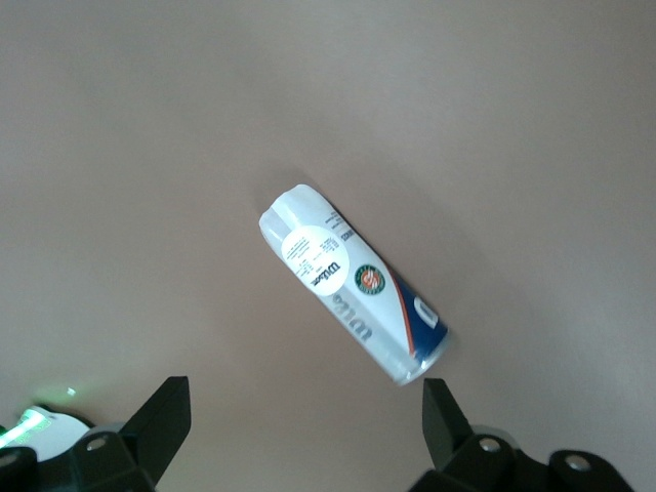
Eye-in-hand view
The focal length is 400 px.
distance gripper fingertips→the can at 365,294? 20.8 cm away.
